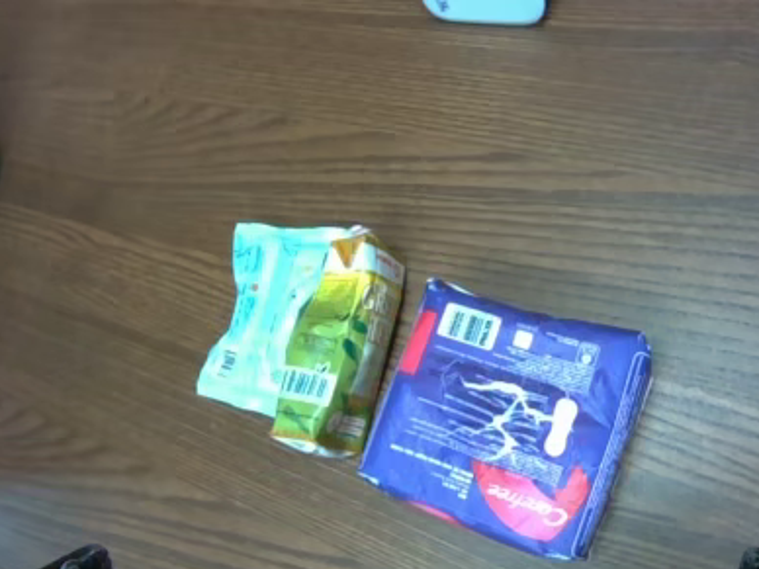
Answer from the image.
Question: Counting items across the picture from one side, which side, left or right, should you count from for the purple packet at (519, 384) to be counted before the green packet at (345, 323)?
Answer: right

Question: Would light from a torch held at the green packet at (345, 323) have to travel left or right across the picture to reach the purple packet at (519, 384)?
Answer: right

